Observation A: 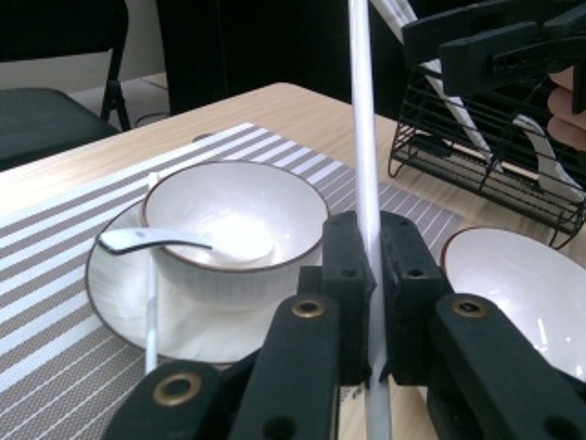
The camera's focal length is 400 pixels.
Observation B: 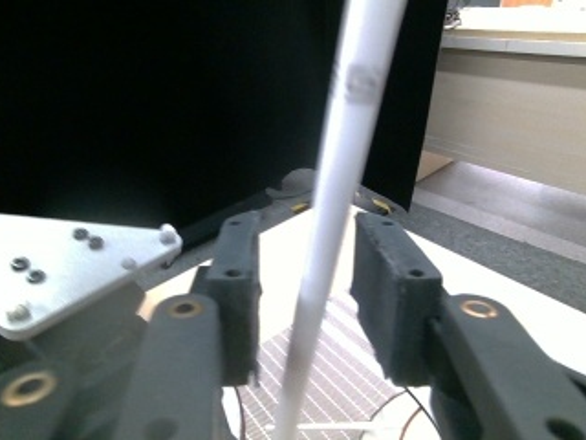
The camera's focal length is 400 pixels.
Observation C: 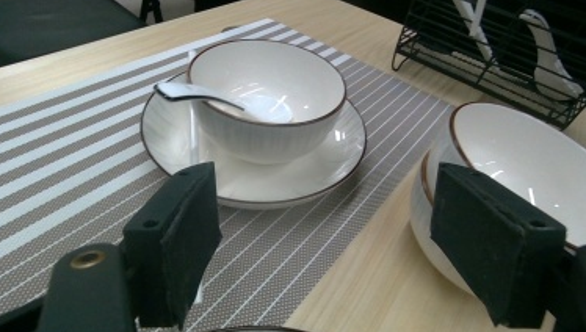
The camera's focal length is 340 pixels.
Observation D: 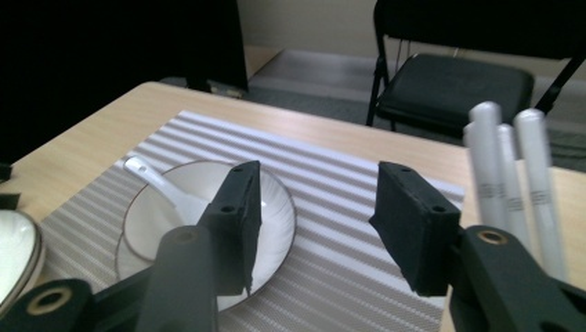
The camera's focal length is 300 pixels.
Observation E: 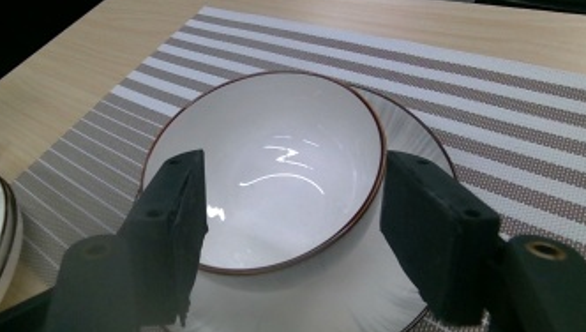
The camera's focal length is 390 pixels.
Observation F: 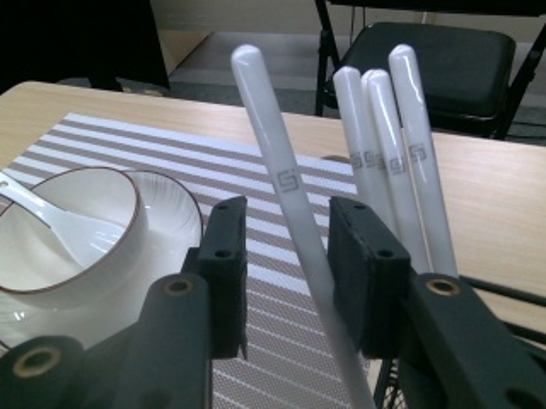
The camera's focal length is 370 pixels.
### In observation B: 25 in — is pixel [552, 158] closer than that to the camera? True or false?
False.

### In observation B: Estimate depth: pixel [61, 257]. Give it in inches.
4.7 in.

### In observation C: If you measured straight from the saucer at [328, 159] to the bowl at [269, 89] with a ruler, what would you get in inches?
3.1 in.

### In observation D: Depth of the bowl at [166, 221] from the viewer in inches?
12.3 in.

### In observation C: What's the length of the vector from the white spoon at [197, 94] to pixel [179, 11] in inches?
75.2 in.

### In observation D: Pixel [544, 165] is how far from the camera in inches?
4.3 in.

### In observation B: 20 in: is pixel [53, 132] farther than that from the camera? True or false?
True.

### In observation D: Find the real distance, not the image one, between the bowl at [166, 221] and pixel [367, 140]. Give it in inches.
10.9 in.

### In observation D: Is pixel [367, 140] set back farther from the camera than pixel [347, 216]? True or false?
True.

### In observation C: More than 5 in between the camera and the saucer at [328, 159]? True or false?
True.

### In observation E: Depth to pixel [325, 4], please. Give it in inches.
14.9 in.

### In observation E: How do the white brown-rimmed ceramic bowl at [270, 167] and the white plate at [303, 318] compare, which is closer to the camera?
The white plate.

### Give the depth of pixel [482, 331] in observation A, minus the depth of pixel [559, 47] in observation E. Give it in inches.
-8.9 in.

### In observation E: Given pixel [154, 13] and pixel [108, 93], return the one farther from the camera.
Pixel [154, 13].

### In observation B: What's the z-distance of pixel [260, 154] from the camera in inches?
64.1 in.

